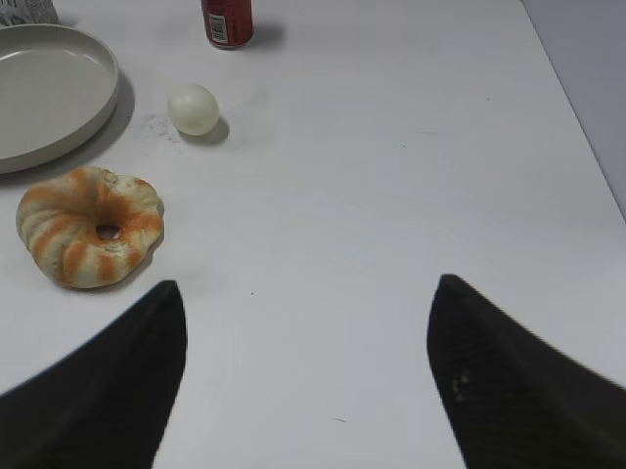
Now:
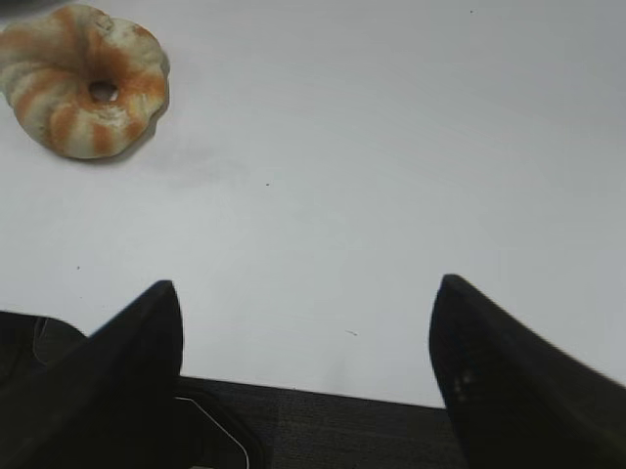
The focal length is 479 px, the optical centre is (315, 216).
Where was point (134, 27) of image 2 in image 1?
[135, 180]
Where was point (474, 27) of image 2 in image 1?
[409, 157]
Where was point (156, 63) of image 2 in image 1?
[153, 205]
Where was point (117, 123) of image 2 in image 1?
[120, 254]
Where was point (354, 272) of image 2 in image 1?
[336, 361]
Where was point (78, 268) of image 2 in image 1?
hidden
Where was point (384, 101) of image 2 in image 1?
[345, 217]
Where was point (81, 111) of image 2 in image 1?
[90, 246]
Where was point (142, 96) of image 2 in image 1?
[141, 231]
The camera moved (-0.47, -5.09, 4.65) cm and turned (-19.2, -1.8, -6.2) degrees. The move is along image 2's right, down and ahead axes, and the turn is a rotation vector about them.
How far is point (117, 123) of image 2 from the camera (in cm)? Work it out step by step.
Match in image 1: (120, 254)
Lens distortion: small
Without the rotation = (120, 254) rotated by (19.2, 1.8, 6.2) degrees = (136, 70)
Shift in y = 70 - 123 = -53 px
Pixels from centre = 70 - 216 = -146 px
Depth = (focal length · move down - pixels from centre · move ahead) / shift = (479 · (-5.09) - (-146) · 4.65) / (-53) = (-2438.11 - (-678.9)) / (-53) = -1759.21 / (-53) = 33.2 cm
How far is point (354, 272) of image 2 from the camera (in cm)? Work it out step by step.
Match in image 1: (336, 361)
Lens distortion: small
Without the rotation = (336, 361) rotated by (19.2, 1.8, 6.2) degrees = (343, 199)
Shift in y = 199 - 272 = -73 px
Pixels from centre = 199 - 216 = -17 px
Depth = (focal length · move down - pixels from centre · move ahead) / shift = (479 · (-5.09) - (-17) · 4.65) / (-73) = (-2438.11 - (-79.05)) / (-73) = -2359.06 / (-73) = 32.3 cm
